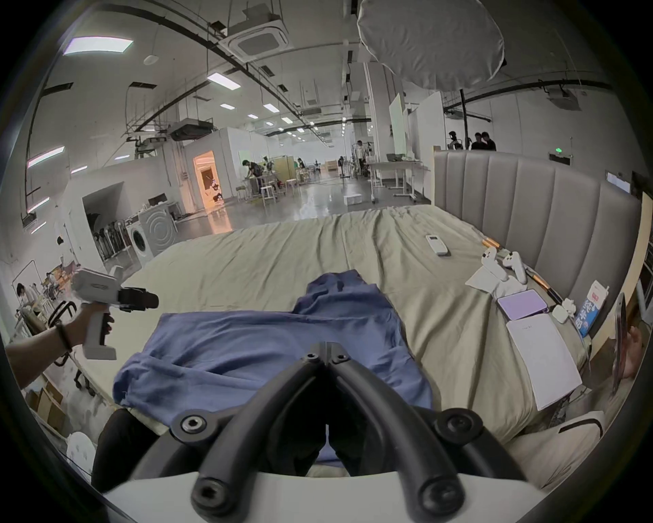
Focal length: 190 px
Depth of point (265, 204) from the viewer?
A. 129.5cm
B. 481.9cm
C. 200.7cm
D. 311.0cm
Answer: B.
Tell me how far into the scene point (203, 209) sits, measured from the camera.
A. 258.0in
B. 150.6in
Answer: A.
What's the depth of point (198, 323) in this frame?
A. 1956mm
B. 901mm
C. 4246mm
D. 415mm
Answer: D.
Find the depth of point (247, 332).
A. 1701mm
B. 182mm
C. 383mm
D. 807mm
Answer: C.
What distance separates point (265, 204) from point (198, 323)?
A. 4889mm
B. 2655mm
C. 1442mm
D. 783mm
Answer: A.
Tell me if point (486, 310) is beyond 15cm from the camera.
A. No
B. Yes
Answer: B.
